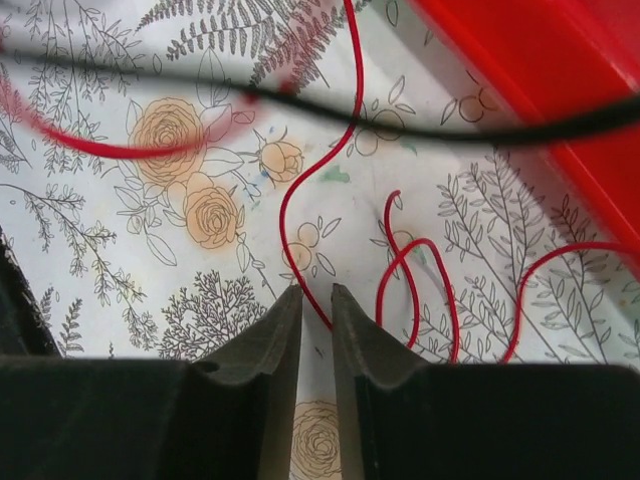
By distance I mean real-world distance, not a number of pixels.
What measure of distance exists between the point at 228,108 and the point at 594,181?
0.134 m

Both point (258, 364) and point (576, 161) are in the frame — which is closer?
point (258, 364)

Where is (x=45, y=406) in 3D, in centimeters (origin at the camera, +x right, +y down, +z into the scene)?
(-2.2, 1.3, 3.1)

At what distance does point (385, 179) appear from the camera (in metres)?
0.147

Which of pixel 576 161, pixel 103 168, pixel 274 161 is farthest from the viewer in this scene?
pixel 103 168

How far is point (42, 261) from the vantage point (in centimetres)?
20.3

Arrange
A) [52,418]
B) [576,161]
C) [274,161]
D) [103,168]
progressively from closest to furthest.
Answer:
[52,418] < [576,161] < [274,161] < [103,168]

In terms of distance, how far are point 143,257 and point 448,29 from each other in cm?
15.4

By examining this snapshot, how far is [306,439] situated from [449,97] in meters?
0.142

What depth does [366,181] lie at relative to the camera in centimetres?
14.9

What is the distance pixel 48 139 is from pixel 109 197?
0.050 m

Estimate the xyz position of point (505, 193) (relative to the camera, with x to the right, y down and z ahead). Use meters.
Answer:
(0.063, -0.016, 0.134)

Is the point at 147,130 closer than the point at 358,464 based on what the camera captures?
No

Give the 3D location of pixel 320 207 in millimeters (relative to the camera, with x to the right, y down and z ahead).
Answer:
(0, -13, 155)

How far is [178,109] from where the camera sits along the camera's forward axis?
0.175 m

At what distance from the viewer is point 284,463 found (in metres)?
0.090

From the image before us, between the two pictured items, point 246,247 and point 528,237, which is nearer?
point 528,237

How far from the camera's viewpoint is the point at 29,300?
8.65 inches

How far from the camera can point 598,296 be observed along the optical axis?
126mm

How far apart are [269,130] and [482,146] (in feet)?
0.268

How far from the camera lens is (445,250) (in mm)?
140

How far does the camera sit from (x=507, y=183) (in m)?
0.134

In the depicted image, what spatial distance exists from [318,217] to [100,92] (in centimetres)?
12.6
